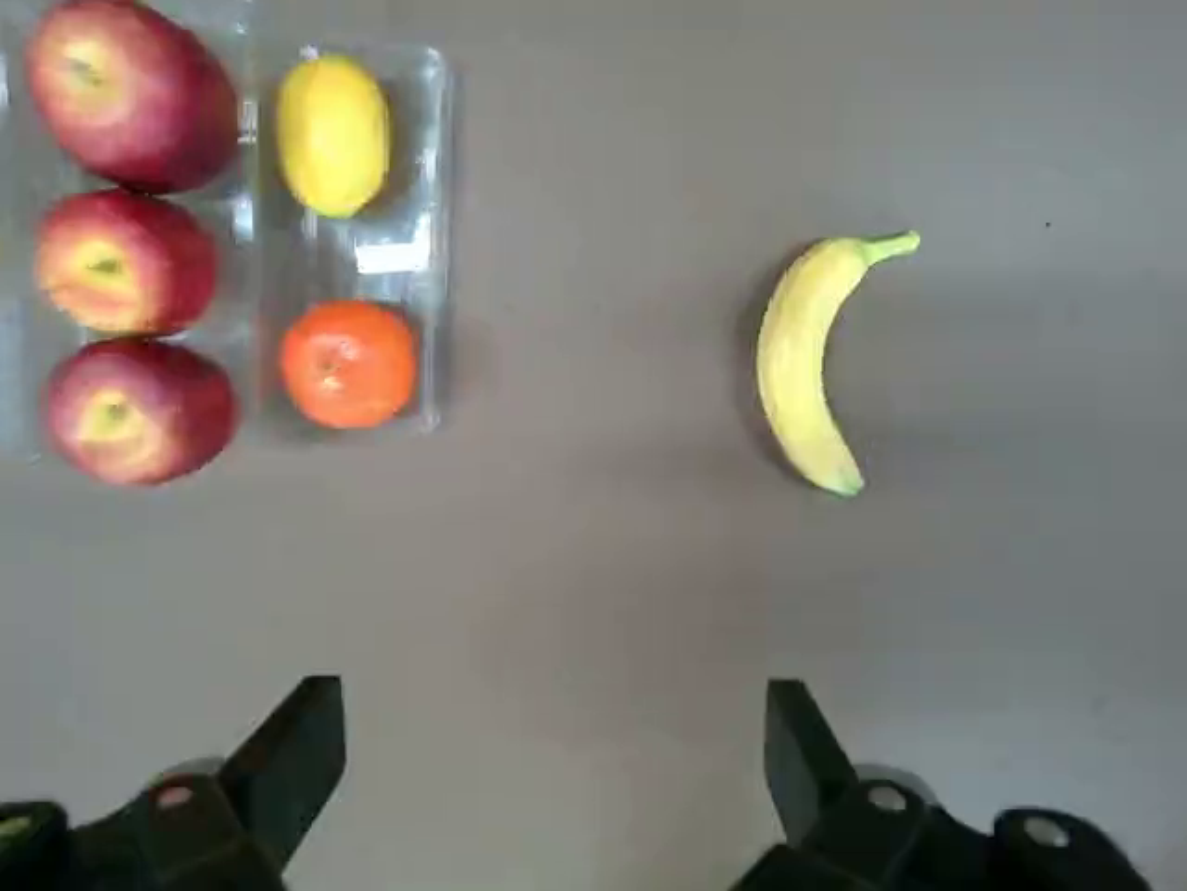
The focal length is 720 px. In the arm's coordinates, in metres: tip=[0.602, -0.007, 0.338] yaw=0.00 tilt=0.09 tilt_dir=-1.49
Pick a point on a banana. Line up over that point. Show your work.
Banana: pixel (807, 362)
Going straight down, the gripper lands at: (589, 423)
Offset right in the picture ~ 0.137 m
Offset up in the picture ~ 0.042 m
Picture right, in the arm's axes = (cos(yaw), sin(yaw)) = (cos(0.00), sin(0.00)) = (1.000, 0.000)
Picture up, in the arm's axes = (-sin(yaw), cos(yaw)) = (0.000, 1.000)
Move = offset right * picture right + offset up * picture up = 0.137 * (1.000, 0.000) + 0.042 * (0.000, 1.000) = (0.137, 0.042) m
Goal = tip + move = (0.602, -0.007) + (0.137, 0.042) = (0.739, 0.035) m
Distance to move = sqrt(0.137**2 + 0.042**2) = 0.143 m
Already lined up (within 0.02 m)? 0.143 >= 0.02, so no
